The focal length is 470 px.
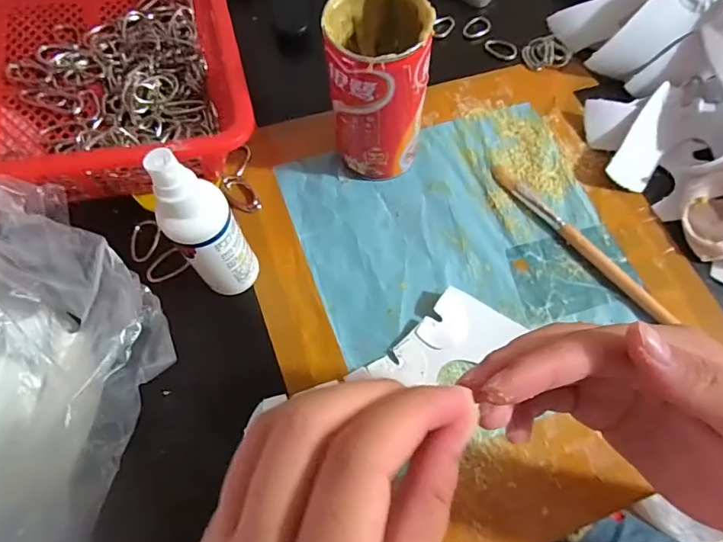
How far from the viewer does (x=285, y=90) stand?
43.6 cm

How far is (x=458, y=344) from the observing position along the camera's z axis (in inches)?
12.06

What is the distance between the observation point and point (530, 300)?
12.83 inches

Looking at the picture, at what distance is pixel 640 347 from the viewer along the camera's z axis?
5.82 inches

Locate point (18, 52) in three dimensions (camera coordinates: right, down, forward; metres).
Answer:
(-0.277, -0.177, 0.402)

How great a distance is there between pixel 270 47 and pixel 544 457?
16.15 inches

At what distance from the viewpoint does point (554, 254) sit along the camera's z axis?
1.107 ft

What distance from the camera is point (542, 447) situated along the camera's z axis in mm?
288

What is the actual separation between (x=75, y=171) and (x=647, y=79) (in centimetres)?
43.8

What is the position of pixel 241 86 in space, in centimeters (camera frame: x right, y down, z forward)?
(-7.8, -12.2, 31.9)

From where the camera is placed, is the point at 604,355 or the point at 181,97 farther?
the point at 181,97

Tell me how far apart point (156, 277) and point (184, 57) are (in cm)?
18.6

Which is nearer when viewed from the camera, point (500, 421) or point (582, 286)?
point (500, 421)

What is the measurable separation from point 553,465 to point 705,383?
0.16 meters

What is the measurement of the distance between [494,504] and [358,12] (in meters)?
0.32

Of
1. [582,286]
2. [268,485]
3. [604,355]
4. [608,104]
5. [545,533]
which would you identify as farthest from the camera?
[608,104]

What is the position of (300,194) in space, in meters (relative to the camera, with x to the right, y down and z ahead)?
(-0.046, -0.059, 0.368)

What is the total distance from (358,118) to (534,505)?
0.876 ft

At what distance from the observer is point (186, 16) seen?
1.379ft

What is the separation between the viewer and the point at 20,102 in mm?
381

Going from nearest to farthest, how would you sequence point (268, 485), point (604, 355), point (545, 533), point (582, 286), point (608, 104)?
point (268, 485), point (604, 355), point (545, 533), point (582, 286), point (608, 104)

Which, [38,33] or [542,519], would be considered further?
[38,33]

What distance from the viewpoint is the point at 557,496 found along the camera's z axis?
0.909ft
